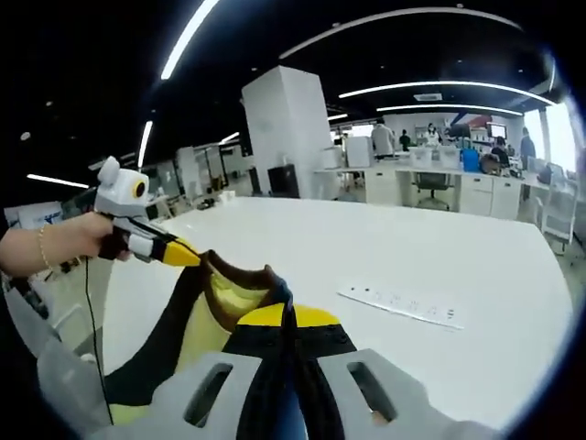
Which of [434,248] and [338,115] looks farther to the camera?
[338,115]

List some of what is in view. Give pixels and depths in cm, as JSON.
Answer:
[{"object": "pale strip", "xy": [401, 304], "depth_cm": 31.0}]

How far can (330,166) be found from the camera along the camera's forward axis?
97.43 inches

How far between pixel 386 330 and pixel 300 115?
9.810 ft

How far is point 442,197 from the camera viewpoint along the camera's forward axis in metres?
2.476

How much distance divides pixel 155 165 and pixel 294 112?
493.0 centimetres

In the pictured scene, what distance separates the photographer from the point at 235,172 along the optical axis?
568.8 centimetres

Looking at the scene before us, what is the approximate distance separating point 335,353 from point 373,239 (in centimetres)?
57.2

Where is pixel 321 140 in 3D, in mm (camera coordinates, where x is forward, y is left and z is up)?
(3019, -543, 1340)

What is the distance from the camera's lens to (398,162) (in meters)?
2.185

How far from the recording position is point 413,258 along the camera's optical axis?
17.06 inches

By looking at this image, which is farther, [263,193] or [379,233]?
[263,193]

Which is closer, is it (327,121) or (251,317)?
(251,317)

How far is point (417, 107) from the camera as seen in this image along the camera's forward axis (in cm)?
466.0

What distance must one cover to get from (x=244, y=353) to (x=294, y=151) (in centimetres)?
286.1

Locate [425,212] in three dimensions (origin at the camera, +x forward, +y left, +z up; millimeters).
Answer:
(673, -574, 37)

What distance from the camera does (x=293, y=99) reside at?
2.513 m

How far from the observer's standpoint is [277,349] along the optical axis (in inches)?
2.53
